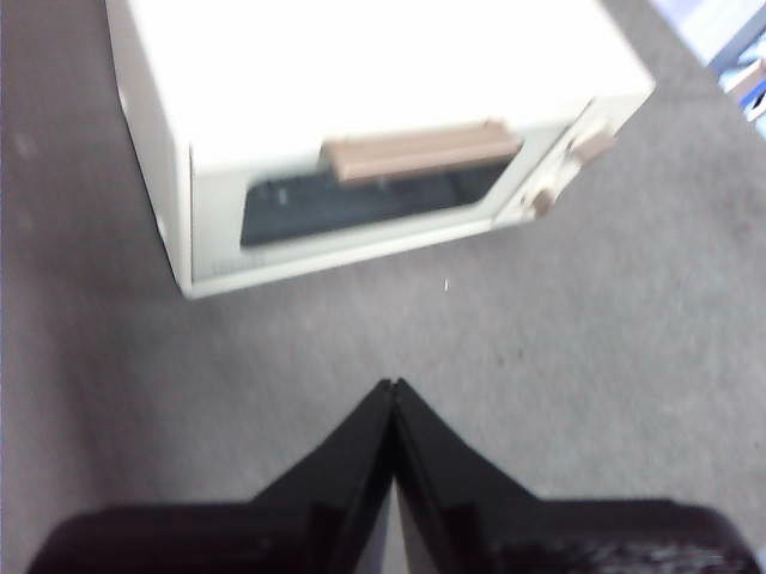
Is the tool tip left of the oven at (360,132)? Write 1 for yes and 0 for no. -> 0
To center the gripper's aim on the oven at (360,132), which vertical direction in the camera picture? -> up
